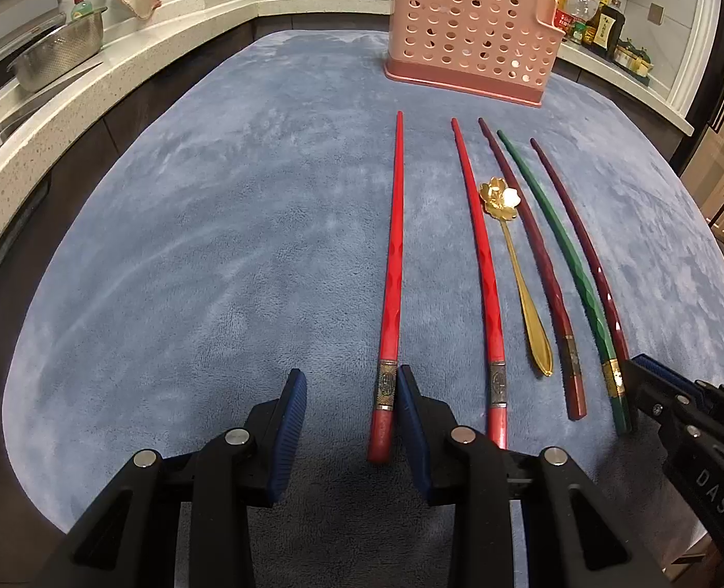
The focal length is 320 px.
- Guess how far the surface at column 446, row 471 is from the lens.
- ~6.5 centimetres
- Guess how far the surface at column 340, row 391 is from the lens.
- ~11.9 centimetres
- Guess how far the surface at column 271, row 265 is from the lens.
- ~14.6 centimetres
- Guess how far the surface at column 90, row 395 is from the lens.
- ~10.5 centimetres
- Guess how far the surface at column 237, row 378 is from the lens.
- ~11.8 centimetres
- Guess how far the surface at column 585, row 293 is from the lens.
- ~14.6 centimetres
